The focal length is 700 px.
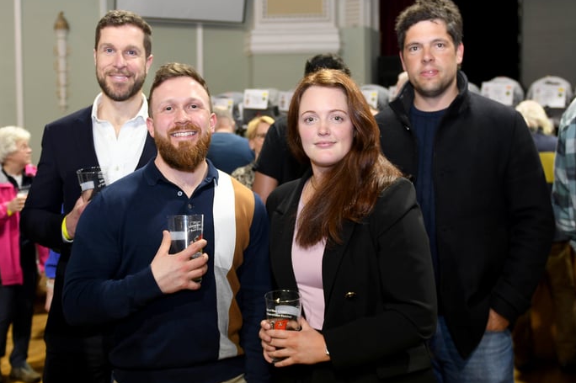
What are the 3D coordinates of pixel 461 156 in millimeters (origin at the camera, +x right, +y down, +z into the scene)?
(591, -117, 2383)

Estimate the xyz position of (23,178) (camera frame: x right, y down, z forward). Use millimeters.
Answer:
(-2001, -102, 5303)

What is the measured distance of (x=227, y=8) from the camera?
10.6 metres

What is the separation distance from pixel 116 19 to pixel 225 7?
8501mm

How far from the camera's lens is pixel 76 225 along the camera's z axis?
2.18 meters

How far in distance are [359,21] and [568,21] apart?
3938mm

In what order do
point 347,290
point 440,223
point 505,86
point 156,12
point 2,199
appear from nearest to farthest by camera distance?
point 347,290 < point 440,223 < point 2,199 < point 505,86 < point 156,12

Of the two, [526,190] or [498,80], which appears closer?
[526,190]

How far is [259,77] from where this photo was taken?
10.7 meters

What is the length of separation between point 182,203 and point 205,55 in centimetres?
922

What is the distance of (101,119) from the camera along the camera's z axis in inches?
96.5

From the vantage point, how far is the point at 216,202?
2.00 meters

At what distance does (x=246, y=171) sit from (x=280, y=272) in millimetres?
2456

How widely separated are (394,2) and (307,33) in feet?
5.98

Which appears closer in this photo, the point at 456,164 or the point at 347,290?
the point at 347,290

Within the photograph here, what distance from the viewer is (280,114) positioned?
848 cm

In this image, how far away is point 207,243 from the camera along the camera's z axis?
77.3 inches

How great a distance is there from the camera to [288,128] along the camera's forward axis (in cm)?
213

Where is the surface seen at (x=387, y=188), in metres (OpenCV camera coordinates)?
(0.27, -0.01, 1.90)

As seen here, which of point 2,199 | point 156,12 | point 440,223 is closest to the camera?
point 440,223

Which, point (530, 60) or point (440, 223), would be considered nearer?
point (440, 223)

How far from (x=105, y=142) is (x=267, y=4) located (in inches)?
338

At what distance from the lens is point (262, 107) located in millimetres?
8258
